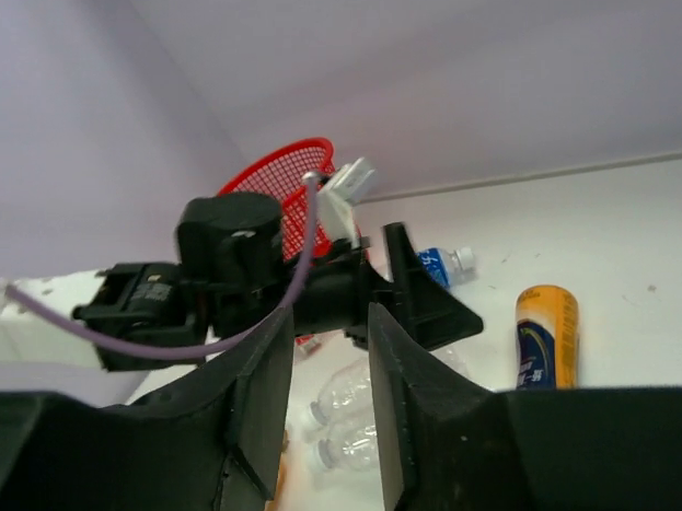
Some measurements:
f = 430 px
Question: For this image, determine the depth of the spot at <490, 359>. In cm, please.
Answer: Looks like 50.6 cm.

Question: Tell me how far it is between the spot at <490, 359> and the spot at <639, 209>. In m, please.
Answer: Estimated: 0.288 m.

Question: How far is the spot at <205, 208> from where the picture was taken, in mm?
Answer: Roughly 286 mm.

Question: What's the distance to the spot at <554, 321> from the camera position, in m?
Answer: It's about 0.432 m away.

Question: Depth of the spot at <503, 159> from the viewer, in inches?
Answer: 29.9 in or so.

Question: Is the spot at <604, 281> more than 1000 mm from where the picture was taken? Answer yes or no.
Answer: No.

